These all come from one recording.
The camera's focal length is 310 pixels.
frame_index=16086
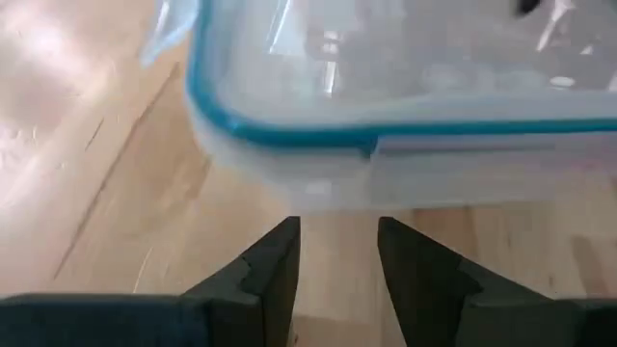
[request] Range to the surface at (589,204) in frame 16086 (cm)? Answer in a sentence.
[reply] The distance between the lens and the surface at (589,204) in frame 16086 is 15.7cm.
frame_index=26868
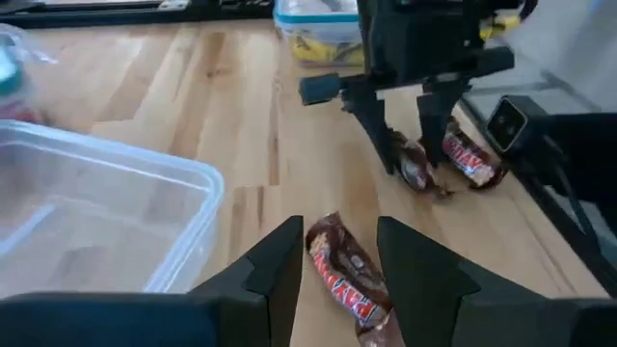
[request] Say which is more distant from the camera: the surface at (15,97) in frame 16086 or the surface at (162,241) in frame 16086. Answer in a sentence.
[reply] Between the surface at (15,97) in frame 16086 and the surface at (162,241) in frame 16086, the greater distance from the camera belongs to the surface at (15,97) in frame 16086.
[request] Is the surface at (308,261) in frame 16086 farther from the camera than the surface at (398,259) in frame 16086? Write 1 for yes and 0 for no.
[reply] 1
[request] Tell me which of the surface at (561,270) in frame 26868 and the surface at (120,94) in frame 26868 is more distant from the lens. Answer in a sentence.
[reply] Looking at the surface at (561,270) in frame 26868 and the surface at (120,94) in frame 26868, the one further back is the surface at (120,94) in frame 26868.
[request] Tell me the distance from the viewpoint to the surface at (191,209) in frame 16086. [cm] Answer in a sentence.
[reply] From the lens, the surface at (191,209) in frame 16086 is about 14.3cm away.
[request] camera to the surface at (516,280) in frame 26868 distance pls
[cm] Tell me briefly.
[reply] The depth of the surface at (516,280) in frame 26868 is 22.9cm.
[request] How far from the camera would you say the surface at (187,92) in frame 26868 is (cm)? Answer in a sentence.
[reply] The depth at the surface at (187,92) in frame 26868 is 42.0cm.
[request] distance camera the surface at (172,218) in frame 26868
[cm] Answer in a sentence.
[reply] The camera is separated from the surface at (172,218) in frame 26868 by 27.0cm.
